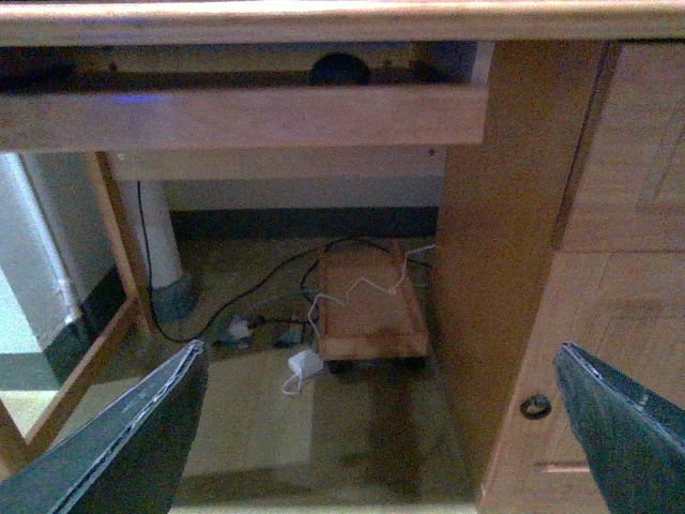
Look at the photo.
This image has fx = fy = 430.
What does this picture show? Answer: It shows the space under a wooden desk, with cables and a low wooden stand on the floor.
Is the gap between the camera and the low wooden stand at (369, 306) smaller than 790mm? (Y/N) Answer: N
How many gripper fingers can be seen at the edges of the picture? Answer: Two fingers
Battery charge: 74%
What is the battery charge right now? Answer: The battery charge is 74%.
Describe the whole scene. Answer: A wooden desk with a cabinet on its right side stands over a dim floor area. Under it are a low wooden stand, black and white cables, and a small white adapter, with a white pipe near the wall on the left. Two dark gripper fingers reach in from the lower corners.
